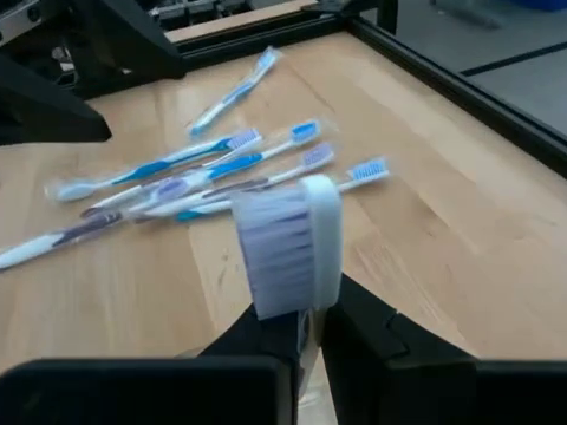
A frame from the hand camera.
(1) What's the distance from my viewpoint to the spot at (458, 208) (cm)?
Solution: roughly 30.1cm
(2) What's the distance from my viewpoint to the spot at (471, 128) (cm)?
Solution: roughly 37.1cm
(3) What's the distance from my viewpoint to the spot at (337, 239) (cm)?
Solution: roughly 7.7cm
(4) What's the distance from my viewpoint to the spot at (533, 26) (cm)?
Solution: roughly 239.0cm
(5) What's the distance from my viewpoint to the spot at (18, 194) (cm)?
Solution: roughly 36.9cm
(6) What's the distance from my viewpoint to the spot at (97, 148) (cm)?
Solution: roughly 41.3cm
